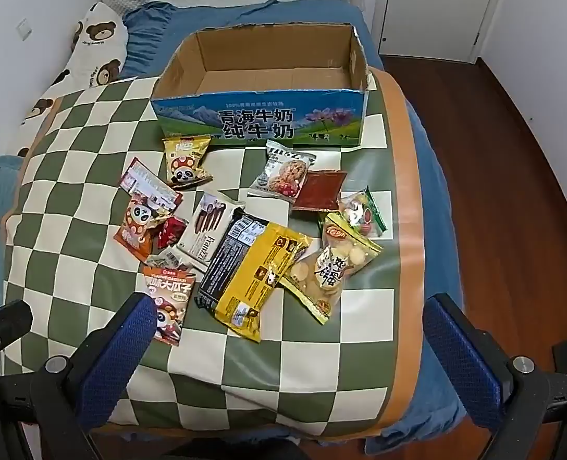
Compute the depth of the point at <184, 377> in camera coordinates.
About 41.4 cm from the camera.
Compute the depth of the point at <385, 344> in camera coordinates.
About 40.9 cm from the camera.
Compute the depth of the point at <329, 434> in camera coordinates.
About 45.1 cm from the camera.
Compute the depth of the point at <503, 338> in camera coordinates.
About 107.9 cm from the camera.
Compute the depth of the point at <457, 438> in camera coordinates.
About 89.6 cm from the camera.
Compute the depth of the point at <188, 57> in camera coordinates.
About 57.8 cm from the camera.
